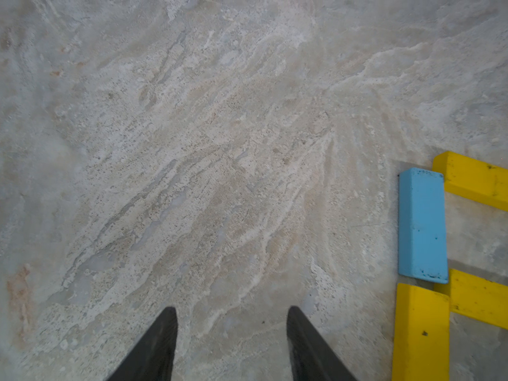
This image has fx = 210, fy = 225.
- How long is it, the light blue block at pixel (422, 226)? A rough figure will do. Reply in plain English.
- I'd put the light blue block at pixel (422, 226) at 9 cm.
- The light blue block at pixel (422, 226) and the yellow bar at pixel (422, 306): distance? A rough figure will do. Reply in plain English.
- About 6 cm apart.
